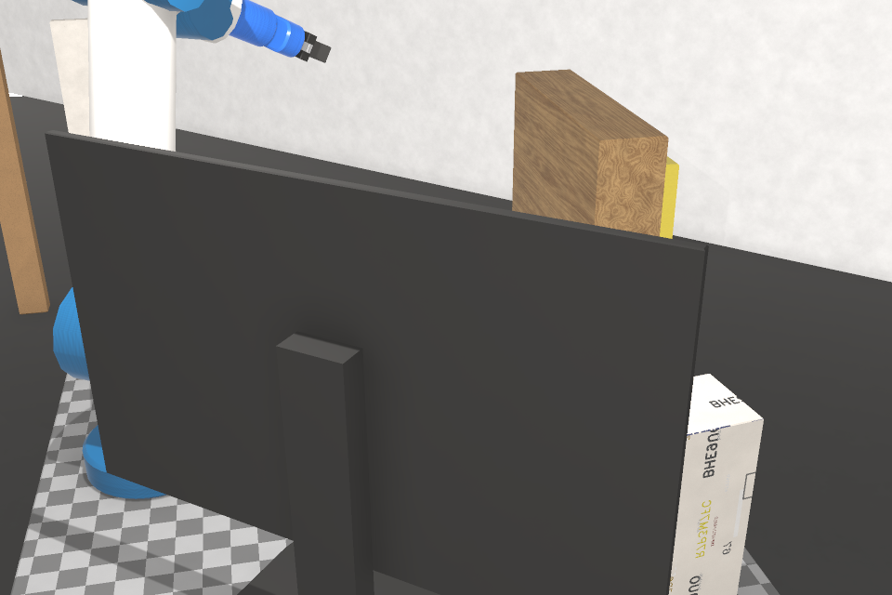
Under 1 metre from the camera, the spot at column 296, row 550?
Answer: yes
How far off is the spot at column 629, row 523 from whoever took this picture?
Answer: Roughly 0.644 metres.
Judging by depth only, is the spot at column 271, row 46 nearer to the viewer than the spot at column 25, row 362?
Answer: yes
I'd like to know how much farther the spot at column 39, row 449 is than the spot at column 133, row 440 from where the camera is.
Answer: 1.373 metres behind.
Tell me how far into the scene the spot at column 337, row 544 sits, measured from the camera.
Answer: Roughly 0.745 metres from the viewpoint.
Give the 3D distance separating the spot at column 337, row 544 and the spot at column 39, row 449.
Answer: About 1.707 metres, straight-line.
